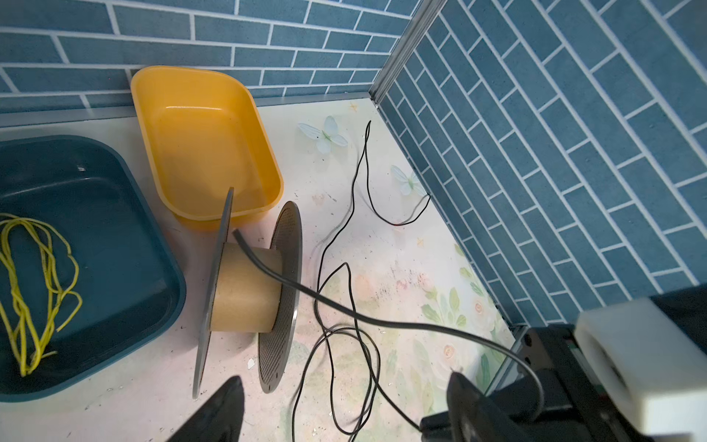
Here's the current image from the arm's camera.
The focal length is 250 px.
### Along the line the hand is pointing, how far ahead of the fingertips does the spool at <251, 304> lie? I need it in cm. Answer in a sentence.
Depth-wise, along the approach, the spool at <251, 304> lies in front of the fingers by 13.1 centimeters.

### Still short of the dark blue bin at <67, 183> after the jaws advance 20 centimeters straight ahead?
yes

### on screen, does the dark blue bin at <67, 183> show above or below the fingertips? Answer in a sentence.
In the shot, the dark blue bin at <67, 183> is above the fingertips.

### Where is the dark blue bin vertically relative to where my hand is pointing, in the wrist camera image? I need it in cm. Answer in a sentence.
The vertical component of the dark blue bin's offset from the gripper axis, in the wrist image, is 1.0 centimeters up.

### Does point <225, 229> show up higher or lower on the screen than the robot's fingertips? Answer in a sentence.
In the frame, point <225, 229> appears higher than the robot's fingertips.

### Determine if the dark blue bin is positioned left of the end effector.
yes

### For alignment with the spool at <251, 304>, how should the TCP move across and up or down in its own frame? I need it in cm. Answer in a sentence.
The alignment correction needed for the spool at <251, 304> in the gripper's frame is 8.8 centimeters left and 7.3 centimeters down.

